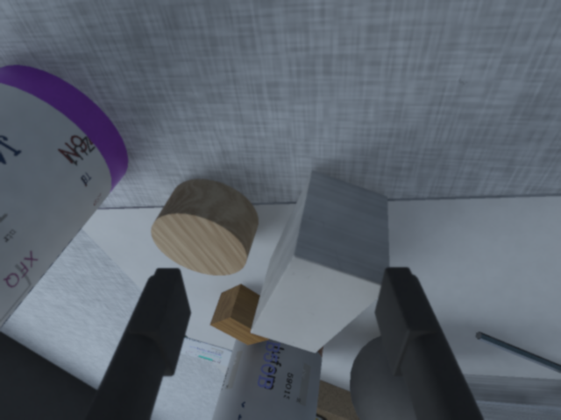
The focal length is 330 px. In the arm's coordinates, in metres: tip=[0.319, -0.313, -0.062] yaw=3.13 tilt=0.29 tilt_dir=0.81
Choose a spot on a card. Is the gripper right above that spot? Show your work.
Card: at (206, 351)
Spot straight below the gripper: (287, 270)
Error right in the picture ≈ -0.092 m
Error up in the picture ≈ -0.245 m
Picture right, in the arm's axes = (cos(yaw), sin(yaw)) = (cos(3.13), sin(3.13)) = (-1.000, 0.012)
Picture up, in the arm's axes = (-sin(yaw), cos(yaw)) = (-0.012, -1.000)
Move = error right × picture right + error up × picture up = -0.092 × (-1.000, 0.012) + (-0.245) × (-0.012, -1.000) = (0.095, 0.244) m
Target = tip + move = (0.319, -0.313) + (0.095, 0.244) = (0.414, -0.069) m
Distance to move = √(0.095² + 0.244²) = 0.262 m
Lined up (within 0.02 m)? 0.262 ≥ 0.02, so no
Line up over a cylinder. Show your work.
Cylinder: at (206, 227)
Spot straight below the gripper: (287, 270)
Error right in the picture ≈ -0.041 m
Error up in the picture ≈ -0.011 m (measured parallel to the ground, though from here the point appears above the landing spot)
Picture right, in the arm's axes = (cos(yaw), sin(yaw)) = (cos(3.13), sin(3.13)) = (-1.000, 0.012)
Picture up, in the arm's axes = (-sin(yaw), cos(yaw)) = (-0.012, -1.000)
Move = error right × picture right + error up × picture up = -0.041 × (-1.000, 0.012) + (-0.011) × (-0.012, -1.000) = (0.041, 0.011) m
Target = tip + move = (0.319, -0.313) + (0.041, 0.011) = (0.360, -0.302) m
Distance to move = √(0.041² + 0.011²) = 0.042 m
Lined up before the move (within 0.02 m)? 0.042 ≥ 0.02, so no
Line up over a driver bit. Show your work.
Driver bit: at (518, 352)
Spot straight below the gripper: (287, 270)
Error right in the picture ≈ 0.139 m
Error up in the picture ≈ -0.113 m
Picture right, in the arm's axes = (cos(yaw), sin(yaw)) = (cos(3.13), sin(3.13)) = (-1.000, 0.012)
Picture up, in the arm's axes = (-sin(yaw), cos(yaw)) = (-0.012, -1.000)
Move = error right × picture right + error up × picture up = 0.139 × (-1.000, 0.012) + (-0.113) × (-0.012, -1.000) = (-0.138, 0.115) m
Target = tip + move = (0.319, -0.313) + (-0.138, 0.115) = (0.181, -0.198) m
Distance to move = √((-0.138)² + 0.115²) = 0.180 m
Lined up before the move (within 0.02 m)? 0.180 ≥ 0.02, so no
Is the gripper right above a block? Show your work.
Block: at (324, 263)
Spot straight below the gripper: (287, 270)
Error right in the picture ≈ 0.012 m
Error up in the picture ≈ 0.006 m
Picture right, in the arm's axes = (cos(yaw), sin(yaw)) = (cos(3.13), sin(3.13)) = (-1.000, 0.012)
Picture up, in the arm's axes = (-sin(yaw), cos(yaw)) = (-0.012, -1.000)
Move = error right × picture right + error up × picture up = 0.012 × (-1.000, 0.012) + 0.006 × (-0.012, -1.000) = (-0.012, -0.006) m
Target = tip + move = (0.319, -0.313) + (-0.012, -0.006) = (0.307, -0.319) m
Distance to move = √((-0.012)² + (-0.006)²) = 0.013 m
Lined up (within 0.02 m)? 0.013 < 0.02, so yes
